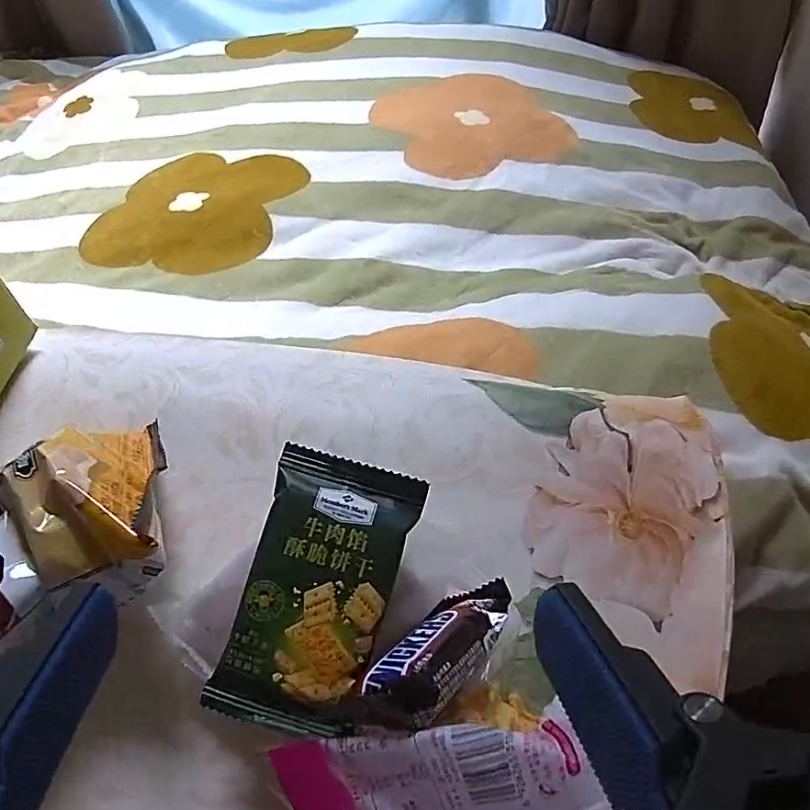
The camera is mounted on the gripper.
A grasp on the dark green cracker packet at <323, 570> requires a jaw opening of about 0.047 metres.
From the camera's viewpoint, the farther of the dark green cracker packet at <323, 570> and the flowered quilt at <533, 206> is the flowered quilt.
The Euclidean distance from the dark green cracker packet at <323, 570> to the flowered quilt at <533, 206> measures 0.569 metres.
